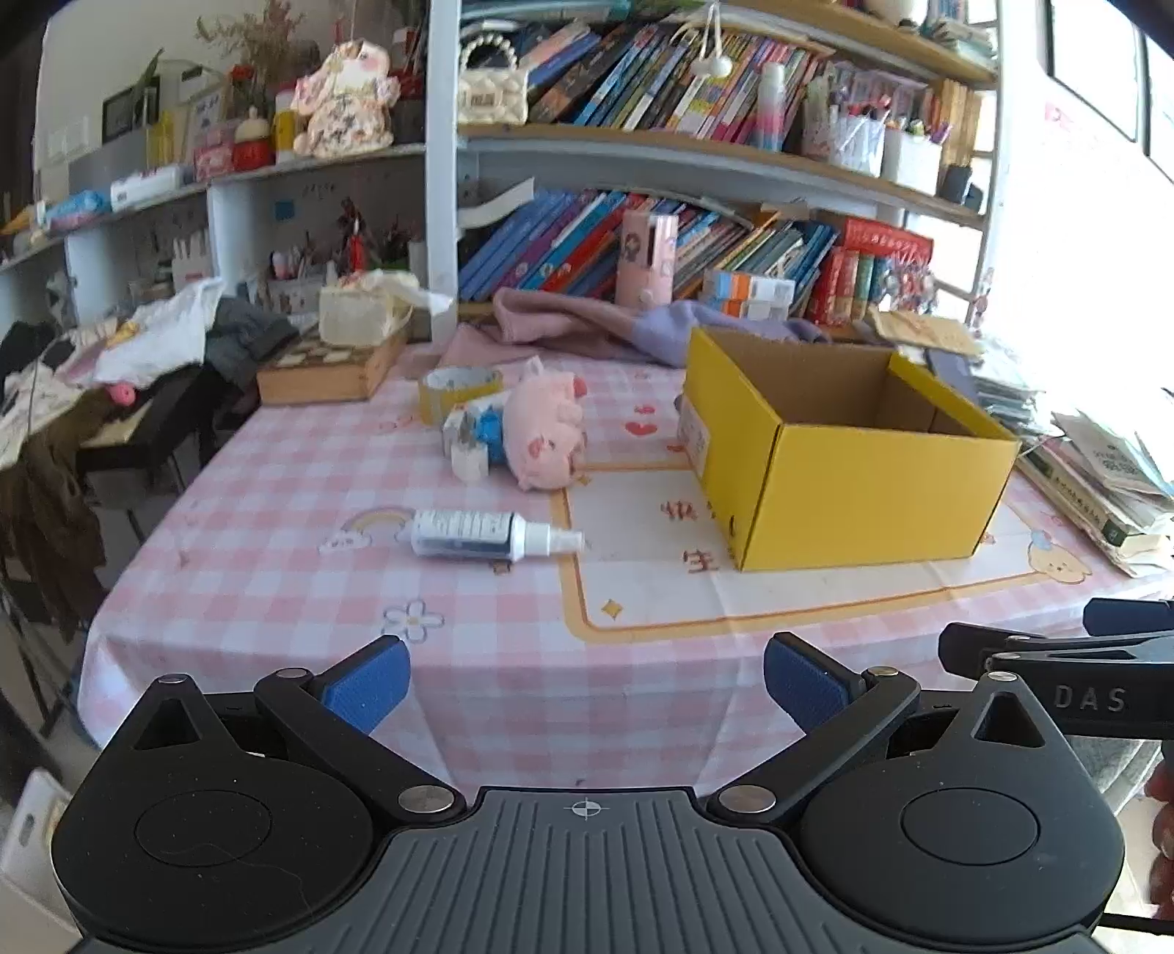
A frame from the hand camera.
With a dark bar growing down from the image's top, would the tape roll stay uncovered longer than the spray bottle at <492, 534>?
No.
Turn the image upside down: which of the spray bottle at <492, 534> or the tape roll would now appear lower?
The tape roll.
